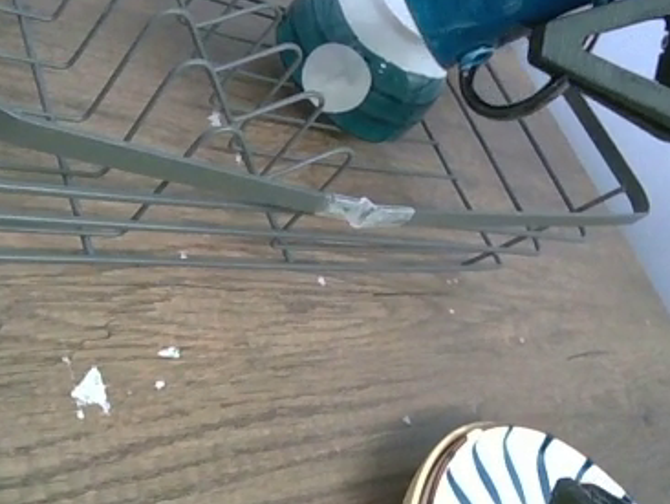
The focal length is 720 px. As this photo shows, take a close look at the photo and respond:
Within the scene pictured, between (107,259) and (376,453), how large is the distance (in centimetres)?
16.1

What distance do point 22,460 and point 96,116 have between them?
179 mm

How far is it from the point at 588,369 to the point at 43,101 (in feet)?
1.38

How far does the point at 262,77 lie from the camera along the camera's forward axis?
455 mm

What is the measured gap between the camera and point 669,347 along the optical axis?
26.50 inches

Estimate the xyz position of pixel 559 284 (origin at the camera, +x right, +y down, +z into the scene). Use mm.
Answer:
(176, 26, 594)

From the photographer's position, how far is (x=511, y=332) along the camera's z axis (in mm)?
502

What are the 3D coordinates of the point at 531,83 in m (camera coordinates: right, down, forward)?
(0.211, -0.182, 0.809)

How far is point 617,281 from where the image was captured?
0.68m

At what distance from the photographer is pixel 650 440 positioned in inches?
21.73

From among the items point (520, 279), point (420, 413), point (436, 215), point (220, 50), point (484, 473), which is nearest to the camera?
point (436, 215)

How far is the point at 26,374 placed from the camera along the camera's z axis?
25.0 centimetres

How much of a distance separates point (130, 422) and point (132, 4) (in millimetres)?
260

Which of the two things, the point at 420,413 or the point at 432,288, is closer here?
the point at 420,413

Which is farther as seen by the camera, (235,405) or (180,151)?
(180,151)

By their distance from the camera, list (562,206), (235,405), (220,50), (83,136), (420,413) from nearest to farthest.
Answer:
(83,136)
(235,405)
(420,413)
(220,50)
(562,206)

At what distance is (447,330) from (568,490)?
0.36m

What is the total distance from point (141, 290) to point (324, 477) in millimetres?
117

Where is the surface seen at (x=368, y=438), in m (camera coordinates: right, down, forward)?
(0.016, 0.091, 0.353)

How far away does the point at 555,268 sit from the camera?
1.981 feet

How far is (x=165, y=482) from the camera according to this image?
26.6 centimetres

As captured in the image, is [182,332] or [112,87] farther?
[112,87]

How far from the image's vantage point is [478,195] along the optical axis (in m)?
0.58
